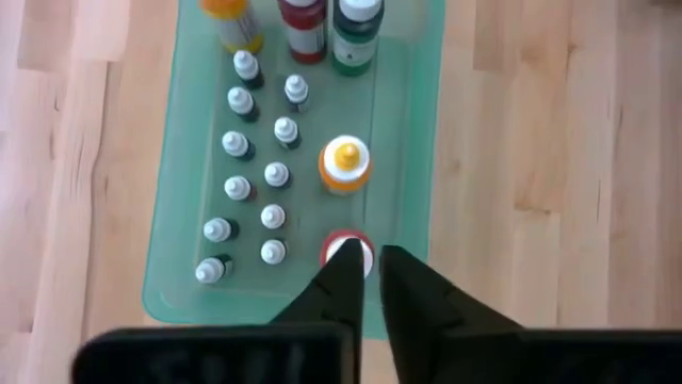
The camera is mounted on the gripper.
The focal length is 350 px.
- Work out which of point 334,56 and the yellow bottle located at 343,164 is closer to the camera.
[1] point 334,56
[2] the yellow bottle located at 343,164
- 2
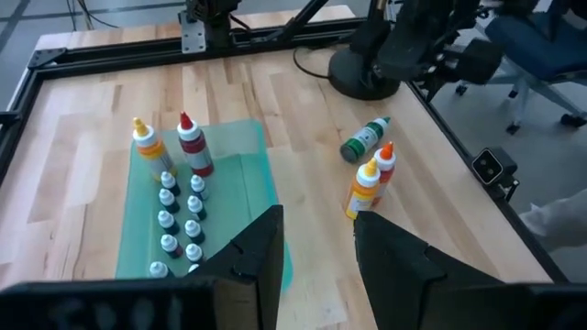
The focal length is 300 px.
- Work out which of point 171,35 and the yellow-capped bottle located at 148,146 is closer to the camera.
[1] point 171,35
[2] the yellow-capped bottle located at 148,146
- 2
